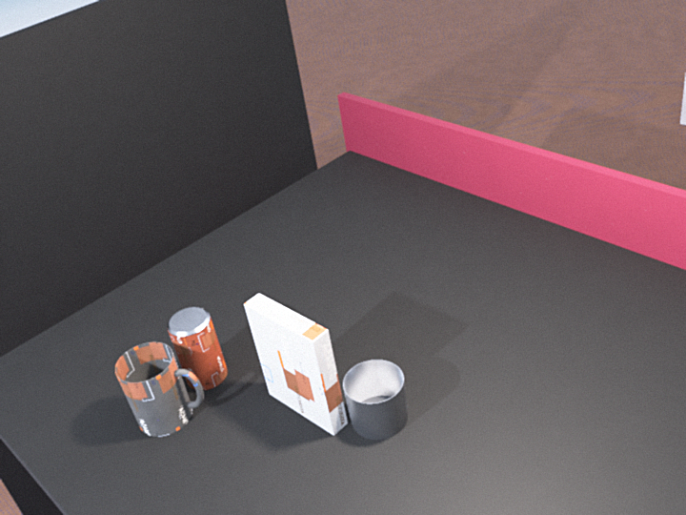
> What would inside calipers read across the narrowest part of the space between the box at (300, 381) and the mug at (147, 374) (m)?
0.092 m.
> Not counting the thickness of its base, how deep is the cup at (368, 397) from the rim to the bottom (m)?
0.070 m.
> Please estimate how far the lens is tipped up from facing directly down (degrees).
55°.
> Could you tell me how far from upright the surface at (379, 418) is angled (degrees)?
1°.
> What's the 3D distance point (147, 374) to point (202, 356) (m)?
0.091 m.
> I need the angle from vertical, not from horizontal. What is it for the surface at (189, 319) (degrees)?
90°.
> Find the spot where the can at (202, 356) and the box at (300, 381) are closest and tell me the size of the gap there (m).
0.084 m.
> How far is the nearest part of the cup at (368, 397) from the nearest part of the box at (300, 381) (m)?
0.004 m.
